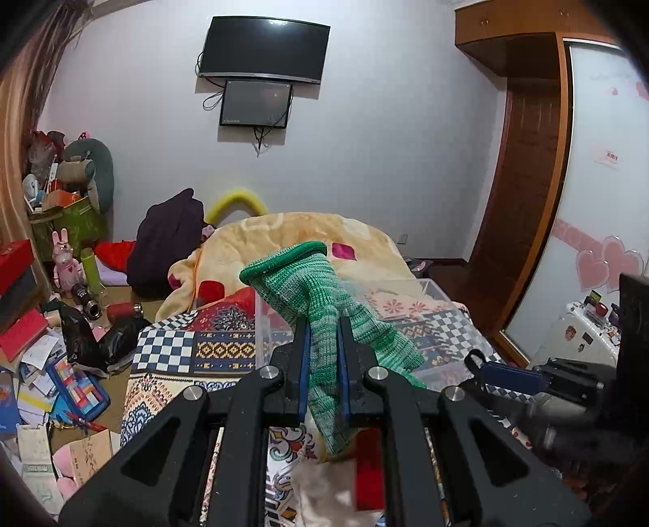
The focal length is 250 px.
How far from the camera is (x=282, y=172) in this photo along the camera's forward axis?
4.898 feet

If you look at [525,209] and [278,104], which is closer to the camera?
[278,104]

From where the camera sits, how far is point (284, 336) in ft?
1.053

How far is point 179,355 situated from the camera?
0.258 meters

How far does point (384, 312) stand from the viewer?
37.2cm

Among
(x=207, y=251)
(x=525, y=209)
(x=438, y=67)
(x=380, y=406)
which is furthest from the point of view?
(x=525, y=209)

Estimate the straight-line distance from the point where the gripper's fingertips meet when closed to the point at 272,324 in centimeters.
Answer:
21.5

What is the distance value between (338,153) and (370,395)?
1.641 m

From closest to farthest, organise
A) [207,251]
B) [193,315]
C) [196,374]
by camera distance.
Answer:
[196,374]
[193,315]
[207,251]

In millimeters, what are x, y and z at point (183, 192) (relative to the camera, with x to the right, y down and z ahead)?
(-591, -289, 889)

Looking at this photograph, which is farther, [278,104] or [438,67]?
[438,67]

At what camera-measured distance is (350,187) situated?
1.665 metres

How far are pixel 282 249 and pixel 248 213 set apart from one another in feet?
2.796

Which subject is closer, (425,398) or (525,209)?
(425,398)

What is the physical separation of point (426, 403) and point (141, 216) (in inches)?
70.96

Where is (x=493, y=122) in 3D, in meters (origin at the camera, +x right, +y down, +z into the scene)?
(1.597, -1.329, 1.693)

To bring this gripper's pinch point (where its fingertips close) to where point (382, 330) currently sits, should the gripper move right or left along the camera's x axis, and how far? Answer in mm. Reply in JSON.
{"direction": "right", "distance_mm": 32}

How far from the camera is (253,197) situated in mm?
1494

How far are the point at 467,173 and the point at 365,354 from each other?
7.678ft

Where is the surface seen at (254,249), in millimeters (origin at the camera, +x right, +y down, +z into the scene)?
(-226, -39, 777)

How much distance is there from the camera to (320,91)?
51.07 inches

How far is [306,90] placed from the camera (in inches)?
50.05

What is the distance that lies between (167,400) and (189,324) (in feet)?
0.670

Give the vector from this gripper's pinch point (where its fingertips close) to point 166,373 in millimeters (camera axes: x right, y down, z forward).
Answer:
(-189, 98, 99)

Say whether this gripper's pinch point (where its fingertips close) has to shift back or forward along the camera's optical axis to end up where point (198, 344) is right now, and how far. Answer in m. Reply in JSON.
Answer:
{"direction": "forward", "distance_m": 0.151}

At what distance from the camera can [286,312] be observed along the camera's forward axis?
4.78 inches

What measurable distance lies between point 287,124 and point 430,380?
1.525 meters
